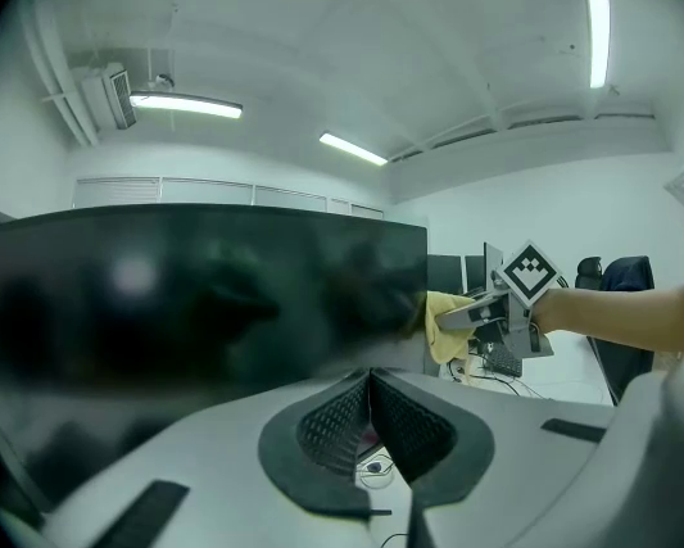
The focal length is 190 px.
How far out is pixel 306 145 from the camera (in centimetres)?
287.0

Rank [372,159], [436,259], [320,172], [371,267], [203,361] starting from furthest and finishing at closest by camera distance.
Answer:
1. [320,172]
2. [372,159]
3. [436,259]
4. [371,267]
5. [203,361]

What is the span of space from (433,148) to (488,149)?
1.14m

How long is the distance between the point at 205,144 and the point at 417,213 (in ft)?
12.23

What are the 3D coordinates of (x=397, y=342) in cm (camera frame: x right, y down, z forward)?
(8.0, 10.1, 26.7)

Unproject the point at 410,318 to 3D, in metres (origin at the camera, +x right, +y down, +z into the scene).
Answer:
(0.103, 0.069, 0.278)

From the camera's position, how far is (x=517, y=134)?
1.99m

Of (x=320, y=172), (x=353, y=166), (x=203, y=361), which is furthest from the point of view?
(x=353, y=166)

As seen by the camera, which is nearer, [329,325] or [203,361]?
[203,361]

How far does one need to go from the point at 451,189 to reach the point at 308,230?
12.503ft

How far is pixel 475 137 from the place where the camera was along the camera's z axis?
8.441 feet

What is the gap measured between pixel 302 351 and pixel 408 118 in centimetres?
375.7

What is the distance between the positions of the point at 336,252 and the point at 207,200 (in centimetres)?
270.6

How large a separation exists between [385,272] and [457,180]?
12.385 feet

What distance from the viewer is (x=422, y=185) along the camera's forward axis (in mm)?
3502

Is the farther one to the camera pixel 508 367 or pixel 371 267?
pixel 508 367

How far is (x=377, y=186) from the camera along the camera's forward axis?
3.87 m

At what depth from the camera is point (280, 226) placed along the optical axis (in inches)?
7.00

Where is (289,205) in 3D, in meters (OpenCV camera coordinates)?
(-0.796, -1.014, 2.785)

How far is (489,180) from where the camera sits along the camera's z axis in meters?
2.49

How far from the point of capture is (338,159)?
10.675 ft

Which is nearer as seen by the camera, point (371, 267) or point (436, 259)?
point (371, 267)

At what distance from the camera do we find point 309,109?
246.3cm
